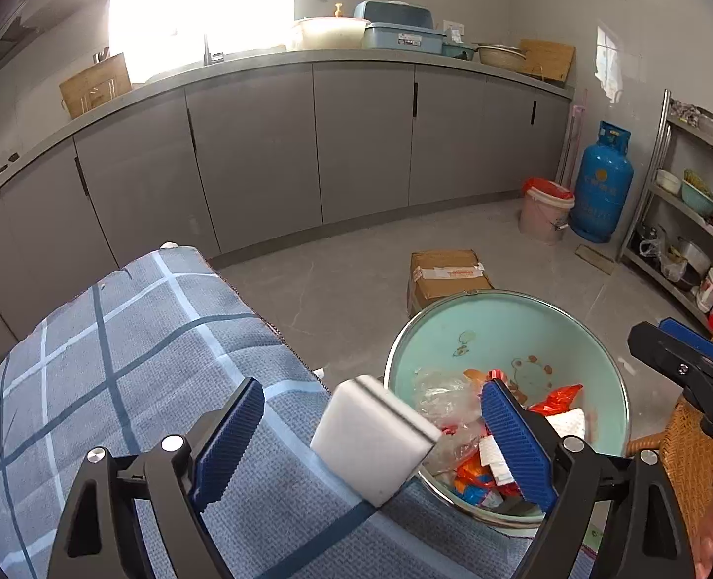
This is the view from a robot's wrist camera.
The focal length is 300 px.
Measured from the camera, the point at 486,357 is 323 mm away.
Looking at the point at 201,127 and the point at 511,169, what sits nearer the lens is the point at 201,127.
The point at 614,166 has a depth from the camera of 991 mm.
